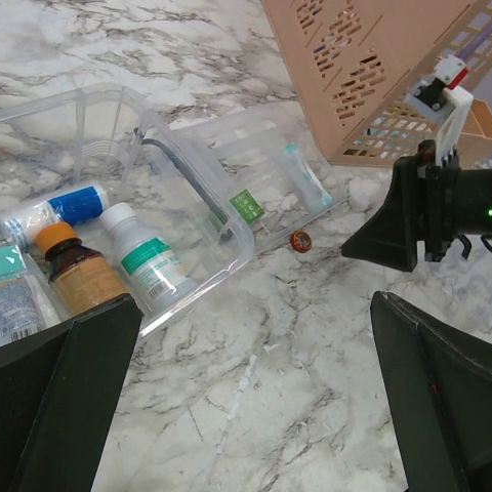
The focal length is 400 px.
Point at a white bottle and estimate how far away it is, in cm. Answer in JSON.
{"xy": [145, 256], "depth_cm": 32.4}
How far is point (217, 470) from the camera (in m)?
0.325
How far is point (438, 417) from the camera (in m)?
0.092
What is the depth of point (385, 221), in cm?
36.6
